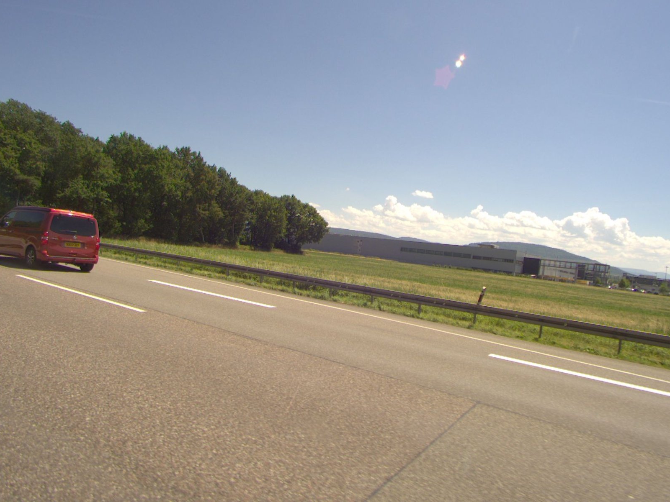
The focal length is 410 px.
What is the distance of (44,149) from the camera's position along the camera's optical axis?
2826 inches

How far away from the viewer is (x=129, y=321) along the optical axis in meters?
7.37

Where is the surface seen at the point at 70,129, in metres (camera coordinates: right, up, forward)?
(-49.66, 22.11, 80.81)

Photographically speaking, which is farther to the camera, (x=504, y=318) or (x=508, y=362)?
(x=504, y=318)

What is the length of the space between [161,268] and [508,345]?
1807 centimetres

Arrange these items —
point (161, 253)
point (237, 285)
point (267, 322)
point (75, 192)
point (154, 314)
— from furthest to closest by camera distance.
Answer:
point (75, 192) → point (161, 253) → point (237, 285) → point (267, 322) → point (154, 314)

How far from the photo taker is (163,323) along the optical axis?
749 cm

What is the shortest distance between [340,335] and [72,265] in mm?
9658

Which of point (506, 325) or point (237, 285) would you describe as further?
point (237, 285)

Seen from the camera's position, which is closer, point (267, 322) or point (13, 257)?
point (267, 322)

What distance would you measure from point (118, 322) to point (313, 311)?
18.8 ft

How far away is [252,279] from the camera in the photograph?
70.5 ft

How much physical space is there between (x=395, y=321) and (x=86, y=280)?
9.25 metres

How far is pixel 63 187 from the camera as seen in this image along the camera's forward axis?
3195 inches

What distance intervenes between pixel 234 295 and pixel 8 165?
68248 millimetres

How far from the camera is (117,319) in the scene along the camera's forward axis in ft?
24.4

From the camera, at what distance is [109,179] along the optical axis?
265 ft

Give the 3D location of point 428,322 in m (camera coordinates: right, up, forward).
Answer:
(2.89, -2.15, 12.63)

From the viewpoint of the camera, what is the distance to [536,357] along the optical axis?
8.91 m

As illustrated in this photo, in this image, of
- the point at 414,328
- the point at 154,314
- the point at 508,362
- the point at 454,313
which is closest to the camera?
the point at 508,362

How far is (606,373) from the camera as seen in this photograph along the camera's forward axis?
791 cm

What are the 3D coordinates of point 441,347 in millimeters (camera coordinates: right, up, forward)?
(2272, -1970, 8630)

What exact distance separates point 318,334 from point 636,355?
8.67m
